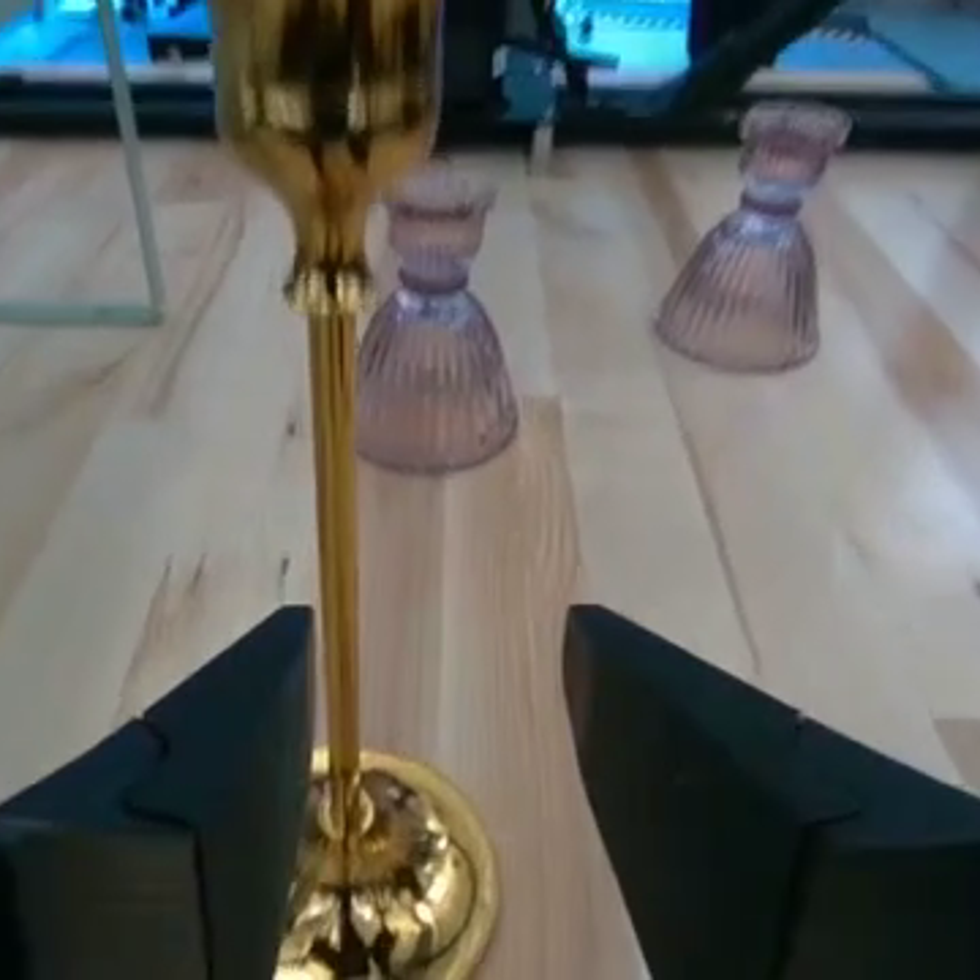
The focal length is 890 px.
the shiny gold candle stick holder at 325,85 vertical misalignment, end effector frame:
up 6 centimeters
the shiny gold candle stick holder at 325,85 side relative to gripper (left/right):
left
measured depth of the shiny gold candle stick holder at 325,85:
8 centimeters
